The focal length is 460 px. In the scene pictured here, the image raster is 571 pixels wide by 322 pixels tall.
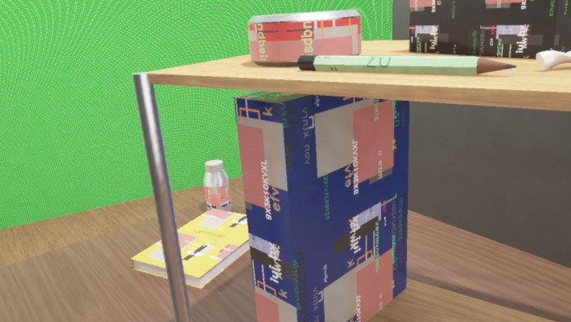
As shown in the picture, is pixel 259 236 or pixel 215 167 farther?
pixel 215 167

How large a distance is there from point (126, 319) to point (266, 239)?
0.246 meters

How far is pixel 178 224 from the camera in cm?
78.9

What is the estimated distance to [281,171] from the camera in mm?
372

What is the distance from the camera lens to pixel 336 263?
43.9 centimetres

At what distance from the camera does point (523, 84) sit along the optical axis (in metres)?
0.208

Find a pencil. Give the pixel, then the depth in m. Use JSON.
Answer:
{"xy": [402, 64], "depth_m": 0.257}

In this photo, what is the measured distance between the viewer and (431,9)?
0.341 m

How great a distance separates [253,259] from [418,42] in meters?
0.242

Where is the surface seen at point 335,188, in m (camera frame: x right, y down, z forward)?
(0.046, 0.025, 0.417)

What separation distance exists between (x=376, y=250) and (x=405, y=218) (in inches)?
2.28

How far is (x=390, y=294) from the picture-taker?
0.524m

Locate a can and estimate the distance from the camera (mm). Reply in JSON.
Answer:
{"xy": [303, 36], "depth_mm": 312}

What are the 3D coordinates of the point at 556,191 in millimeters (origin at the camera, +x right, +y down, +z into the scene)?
(528, 60, 880)

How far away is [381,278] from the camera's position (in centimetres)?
50.3

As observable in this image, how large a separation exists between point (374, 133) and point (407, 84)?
218 millimetres

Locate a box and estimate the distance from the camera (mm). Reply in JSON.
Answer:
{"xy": [322, 215], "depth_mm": 410}

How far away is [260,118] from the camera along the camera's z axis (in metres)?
0.373
